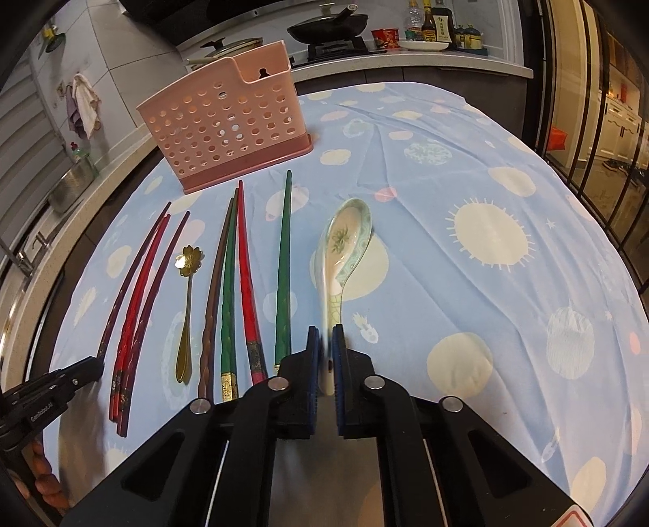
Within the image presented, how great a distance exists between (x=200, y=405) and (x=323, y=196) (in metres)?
0.186

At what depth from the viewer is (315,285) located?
0.156m

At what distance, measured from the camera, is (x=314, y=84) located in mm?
603

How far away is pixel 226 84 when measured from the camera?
192 millimetres

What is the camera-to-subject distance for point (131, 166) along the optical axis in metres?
0.498

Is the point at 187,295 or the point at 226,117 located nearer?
the point at 187,295

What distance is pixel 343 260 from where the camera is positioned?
0.518 ft

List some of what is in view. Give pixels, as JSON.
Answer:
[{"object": "pan", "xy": [328, 28]}]

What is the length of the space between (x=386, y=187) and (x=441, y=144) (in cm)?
11.0

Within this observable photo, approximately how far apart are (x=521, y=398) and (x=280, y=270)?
0.545ft

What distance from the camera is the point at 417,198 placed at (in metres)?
0.186

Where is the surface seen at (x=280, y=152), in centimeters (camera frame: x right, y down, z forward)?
(-5.4, -14.2, 27.0)

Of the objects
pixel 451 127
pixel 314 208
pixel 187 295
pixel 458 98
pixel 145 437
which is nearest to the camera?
pixel 145 437

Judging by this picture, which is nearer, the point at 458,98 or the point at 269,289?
the point at 269,289

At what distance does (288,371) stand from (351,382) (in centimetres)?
2.4

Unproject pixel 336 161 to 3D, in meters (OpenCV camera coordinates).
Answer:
(0.011, -0.116, 0.245)

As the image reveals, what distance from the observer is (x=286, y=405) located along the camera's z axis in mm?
72

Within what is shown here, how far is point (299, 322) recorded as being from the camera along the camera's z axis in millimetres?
143
